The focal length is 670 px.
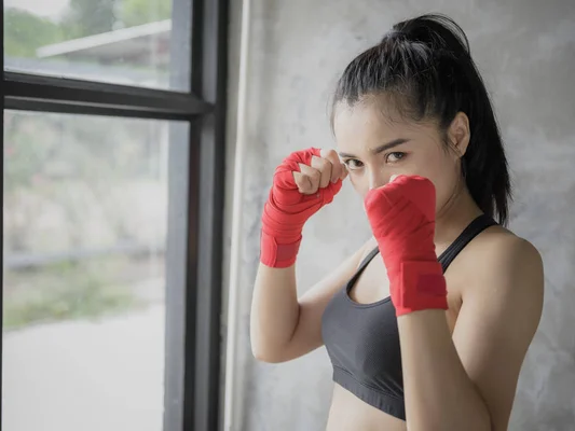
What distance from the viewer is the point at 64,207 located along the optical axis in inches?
71.0

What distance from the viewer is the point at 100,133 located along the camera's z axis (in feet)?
6.11

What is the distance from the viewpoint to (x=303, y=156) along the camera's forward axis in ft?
4.63

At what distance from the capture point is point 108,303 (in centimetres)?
200

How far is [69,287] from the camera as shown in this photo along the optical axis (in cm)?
186

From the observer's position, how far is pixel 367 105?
45.6 inches

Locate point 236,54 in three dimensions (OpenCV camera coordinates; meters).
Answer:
(-0.15, -0.49, 2.03)

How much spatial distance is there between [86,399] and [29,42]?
40.2 inches

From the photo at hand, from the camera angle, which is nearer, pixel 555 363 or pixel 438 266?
pixel 438 266

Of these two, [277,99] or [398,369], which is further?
[277,99]

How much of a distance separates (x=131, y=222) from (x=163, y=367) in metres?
0.50

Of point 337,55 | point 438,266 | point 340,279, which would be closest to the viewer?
point 438,266

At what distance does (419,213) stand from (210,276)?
113cm

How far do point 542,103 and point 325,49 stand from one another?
61 cm

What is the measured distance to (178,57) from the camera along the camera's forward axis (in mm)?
2040

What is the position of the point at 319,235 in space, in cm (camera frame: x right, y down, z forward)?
(9, 6, 193)

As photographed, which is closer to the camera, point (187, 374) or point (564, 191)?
point (564, 191)

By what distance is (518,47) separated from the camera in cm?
156

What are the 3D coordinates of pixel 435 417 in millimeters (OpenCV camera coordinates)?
(215, 294, 978)

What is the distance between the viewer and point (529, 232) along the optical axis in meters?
1.57

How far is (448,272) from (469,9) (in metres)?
0.78

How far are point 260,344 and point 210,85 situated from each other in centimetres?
86

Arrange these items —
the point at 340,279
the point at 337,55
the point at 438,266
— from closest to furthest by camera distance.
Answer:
the point at 438,266, the point at 340,279, the point at 337,55
